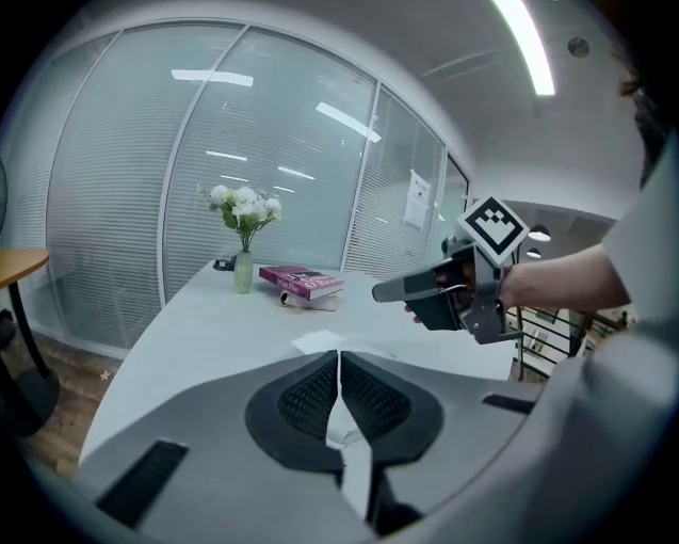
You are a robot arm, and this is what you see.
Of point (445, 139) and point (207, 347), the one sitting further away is point (445, 139).
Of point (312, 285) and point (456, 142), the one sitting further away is point (456, 142).
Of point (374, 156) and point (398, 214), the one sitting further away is point (398, 214).
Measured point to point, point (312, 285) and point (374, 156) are 114 centimetres apart.
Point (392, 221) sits 128 centimetres from the camera.
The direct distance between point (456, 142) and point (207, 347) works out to 298 centimetres.
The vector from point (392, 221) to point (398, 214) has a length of 9 centimetres.
